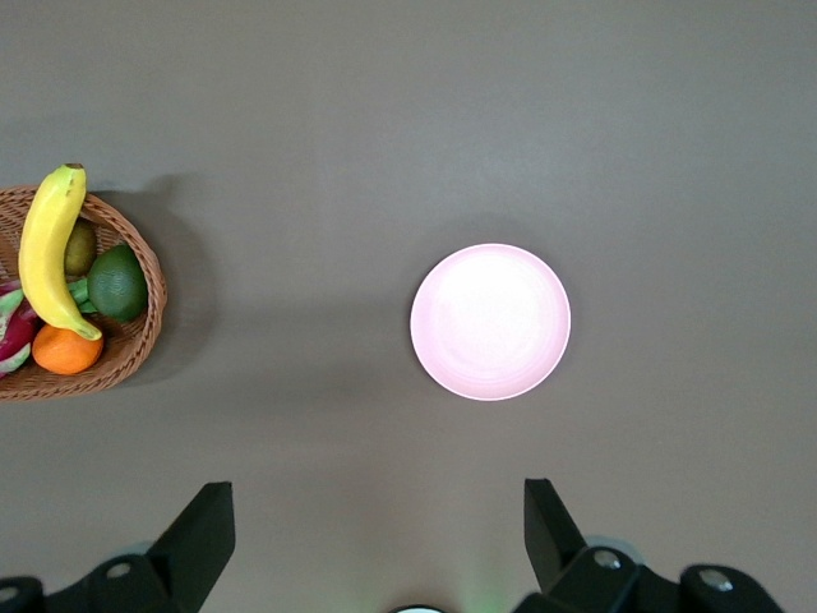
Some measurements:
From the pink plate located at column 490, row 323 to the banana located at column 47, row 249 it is 51 centimeters.
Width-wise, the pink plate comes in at 20 centimeters.
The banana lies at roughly 53 centimeters from the camera.
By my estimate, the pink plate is 62 centimeters from the camera.
